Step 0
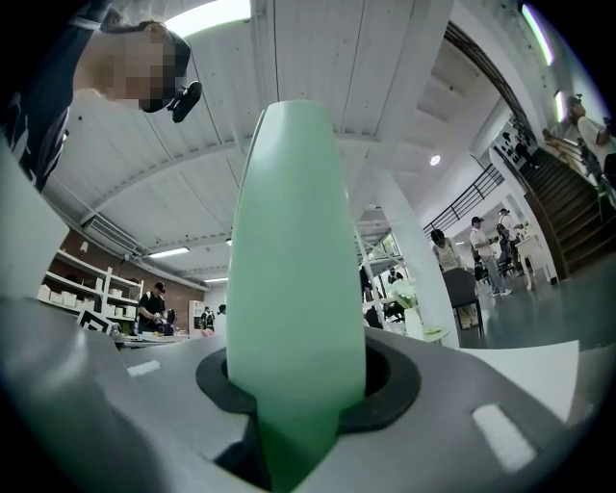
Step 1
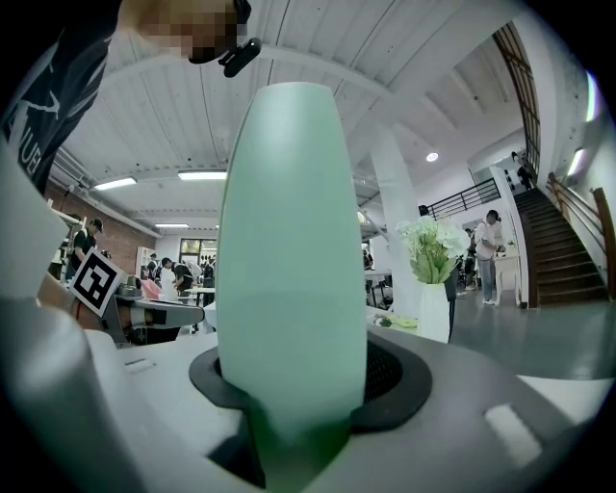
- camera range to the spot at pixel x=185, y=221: 3.91 meters
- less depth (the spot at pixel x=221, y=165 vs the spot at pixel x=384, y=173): The spot at pixel x=384, y=173
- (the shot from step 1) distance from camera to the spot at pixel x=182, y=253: 4.37 meters
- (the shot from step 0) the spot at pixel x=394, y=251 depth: 7.09 meters
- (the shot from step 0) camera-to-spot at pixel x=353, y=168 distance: 2.06 meters
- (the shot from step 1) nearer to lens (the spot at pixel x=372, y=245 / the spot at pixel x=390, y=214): The spot at pixel x=390, y=214
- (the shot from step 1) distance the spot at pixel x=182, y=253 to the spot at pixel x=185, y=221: 1.29 meters
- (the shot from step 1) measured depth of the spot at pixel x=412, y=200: 1.07 meters
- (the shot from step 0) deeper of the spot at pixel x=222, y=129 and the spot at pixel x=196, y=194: The spot at pixel x=196, y=194
